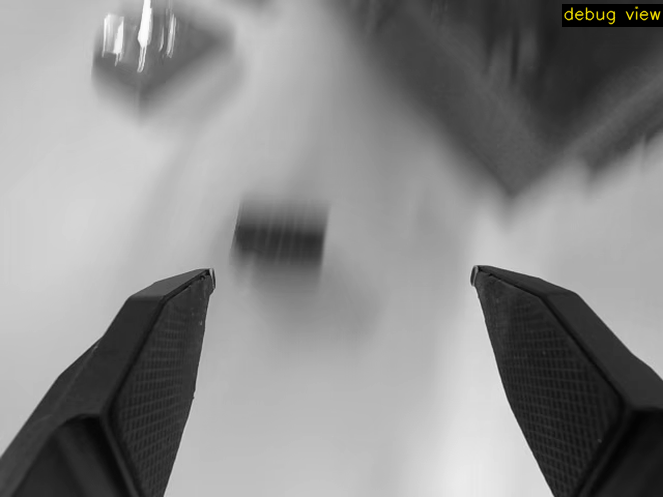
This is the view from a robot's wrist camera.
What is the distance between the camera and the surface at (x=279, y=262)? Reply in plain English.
As far as I can tell, the surface at (x=279, y=262) is 14.8 cm from the camera.
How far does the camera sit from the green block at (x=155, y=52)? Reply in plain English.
The distance between the lens and the green block at (x=155, y=52) is 18.9 cm.
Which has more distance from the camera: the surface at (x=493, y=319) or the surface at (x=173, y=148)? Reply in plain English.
Between the surface at (x=173, y=148) and the surface at (x=493, y=319), the more distant from the lens is the surface at (x=173, y=148).
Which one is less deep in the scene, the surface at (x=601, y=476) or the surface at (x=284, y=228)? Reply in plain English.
The surface at (x=601, y=476) and the surface at (x=284, y=228) differ in depth, and the closer of them is the surface at (x=601, y=476).
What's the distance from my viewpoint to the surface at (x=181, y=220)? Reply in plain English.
The z-distance from the camera to the surface at (x=181, y=220) is 17.8 cm.
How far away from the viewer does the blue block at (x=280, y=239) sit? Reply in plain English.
The estimated depth of the blue block at (x=280, y=239) from the camera is 15.1 cm.
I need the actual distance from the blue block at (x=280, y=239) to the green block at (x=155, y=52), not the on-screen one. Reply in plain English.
The distance separating the blue block at (x=280, y=239) and the green block at (x=155, y=52) is roughly 11.4 cm.
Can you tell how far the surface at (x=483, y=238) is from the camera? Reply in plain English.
The surface at (x=483, y=238) sits 17.7 cm from the camera.
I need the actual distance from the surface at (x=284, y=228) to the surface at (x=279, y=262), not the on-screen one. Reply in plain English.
The surface at (x=279, y=262) lies at a distance from the surface at (x=284, y=228) of about 1.4 cm.
